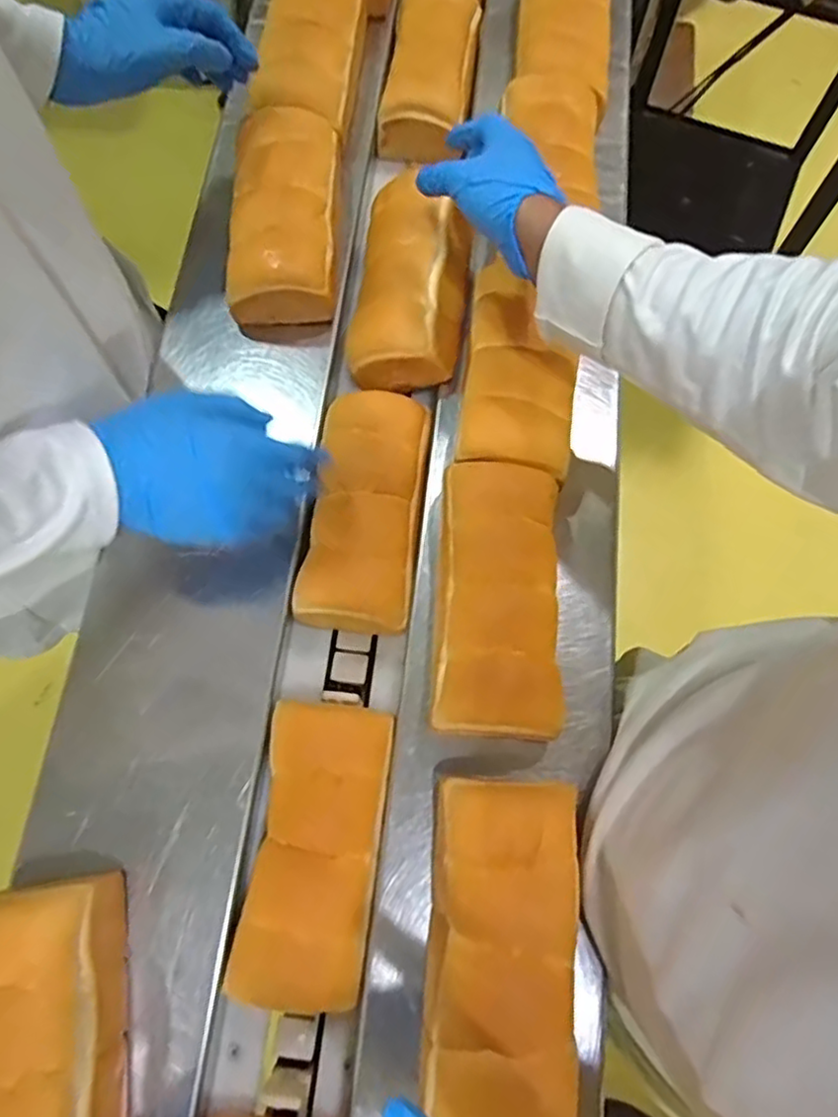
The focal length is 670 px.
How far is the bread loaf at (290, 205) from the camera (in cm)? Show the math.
Opposite edges: (286, 106), (278, 327)
True size ≈ 19.8 cm
Size in pixels = √((286 - 278)² + (327 - 106)²) = 221 px
Depth = focal length × true size / size in pixels = 670 × 19.8 / 221 = 60.0 cm
